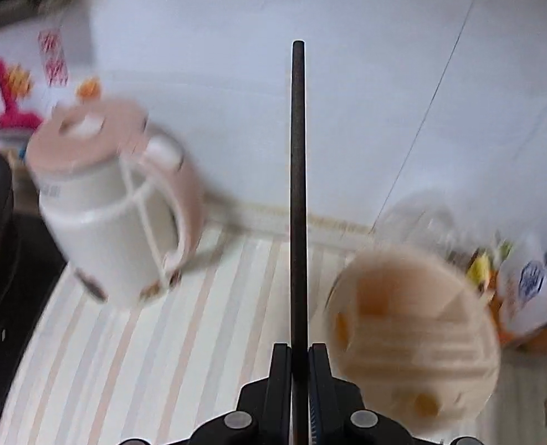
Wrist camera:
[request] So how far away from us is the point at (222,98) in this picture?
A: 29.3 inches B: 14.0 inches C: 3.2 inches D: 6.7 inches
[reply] B
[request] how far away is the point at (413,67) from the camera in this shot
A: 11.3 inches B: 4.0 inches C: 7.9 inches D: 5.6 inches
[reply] A
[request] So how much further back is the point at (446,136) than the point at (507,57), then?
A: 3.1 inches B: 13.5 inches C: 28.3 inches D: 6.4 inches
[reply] A
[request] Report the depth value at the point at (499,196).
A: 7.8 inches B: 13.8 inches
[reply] B
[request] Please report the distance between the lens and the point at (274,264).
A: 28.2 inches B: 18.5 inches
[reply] B
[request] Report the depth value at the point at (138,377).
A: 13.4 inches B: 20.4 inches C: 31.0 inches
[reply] A
